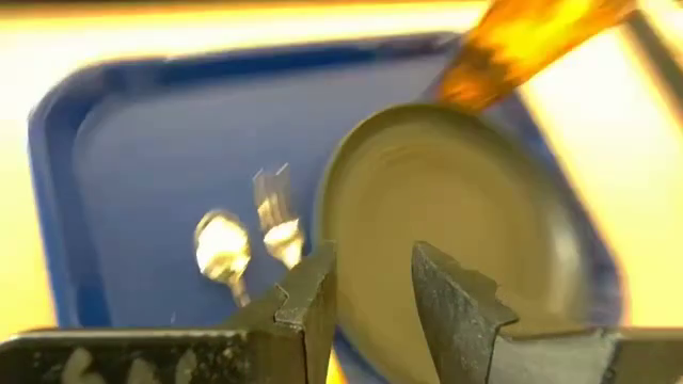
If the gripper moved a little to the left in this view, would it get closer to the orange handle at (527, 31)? No.
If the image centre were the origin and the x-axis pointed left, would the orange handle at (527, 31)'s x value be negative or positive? Negative.
